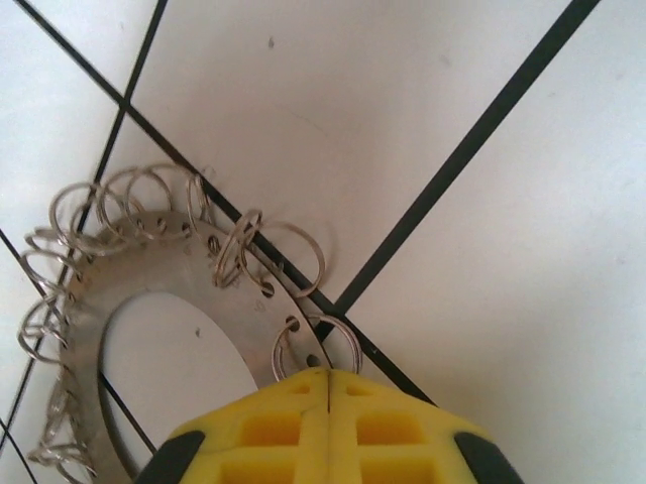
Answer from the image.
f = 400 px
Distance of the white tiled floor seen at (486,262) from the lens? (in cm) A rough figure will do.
~8 cm

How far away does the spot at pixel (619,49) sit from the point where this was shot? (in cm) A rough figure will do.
~7 cm

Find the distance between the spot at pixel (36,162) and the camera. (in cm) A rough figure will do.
~17 cm

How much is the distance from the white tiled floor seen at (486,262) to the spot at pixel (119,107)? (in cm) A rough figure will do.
~13 cm

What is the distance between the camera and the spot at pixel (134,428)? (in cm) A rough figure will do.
~15 cm

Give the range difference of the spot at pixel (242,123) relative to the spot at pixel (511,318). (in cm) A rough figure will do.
~3 cm

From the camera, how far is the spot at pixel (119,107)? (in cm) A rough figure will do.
~13 cm

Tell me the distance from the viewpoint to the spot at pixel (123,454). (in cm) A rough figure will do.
~16 cm

